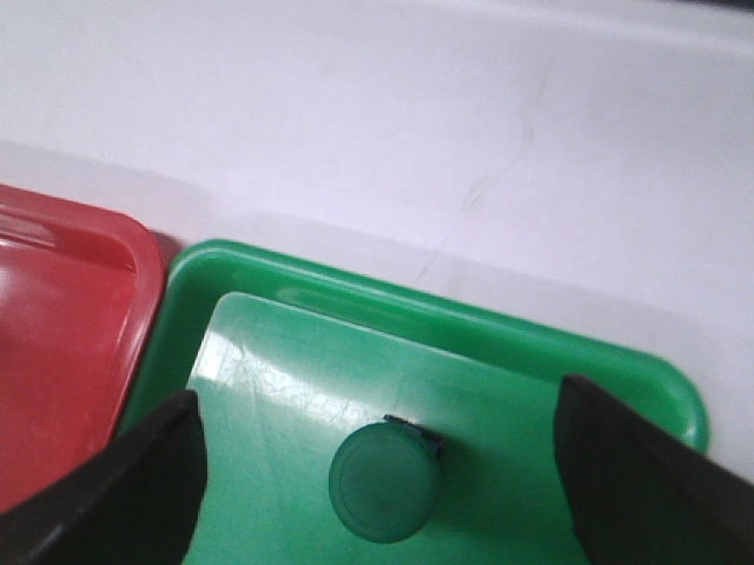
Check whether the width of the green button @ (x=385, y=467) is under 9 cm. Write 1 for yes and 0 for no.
1
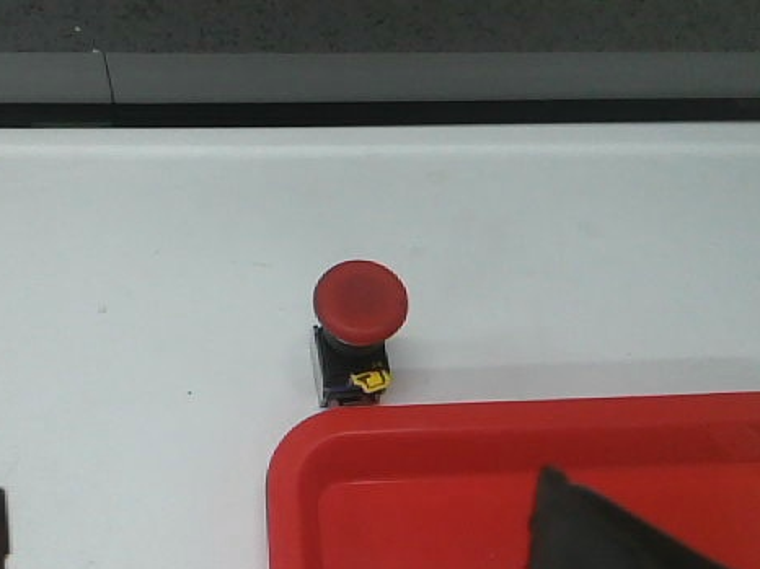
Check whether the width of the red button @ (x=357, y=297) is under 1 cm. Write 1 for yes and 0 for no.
0
